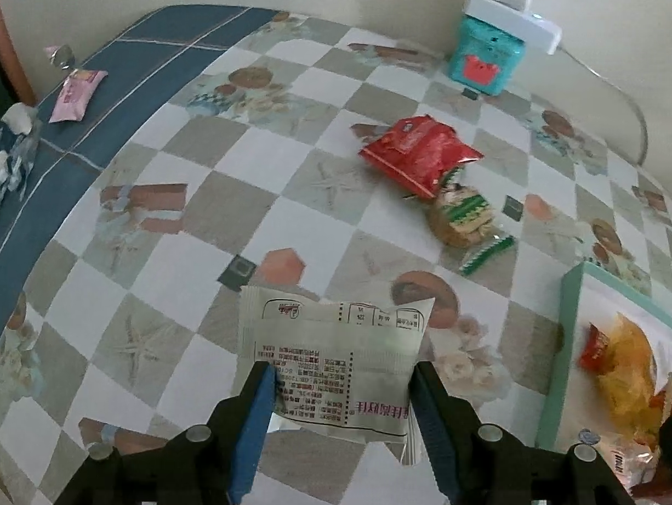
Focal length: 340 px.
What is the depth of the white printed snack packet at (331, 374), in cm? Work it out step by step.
Physical size ≈ 4.9 cm
Endpoints: (327, 434), (336, 302)
Size in pixels = √((336 − 327)² + (434 − 302)²) = 132 px
Distance from the camera = focal length × physical size ÷ size in pixels = 340 × 4.9 ÷ 132 = 12.6 cm
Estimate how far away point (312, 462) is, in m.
0.18
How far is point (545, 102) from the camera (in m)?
0.35
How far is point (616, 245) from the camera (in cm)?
27.5
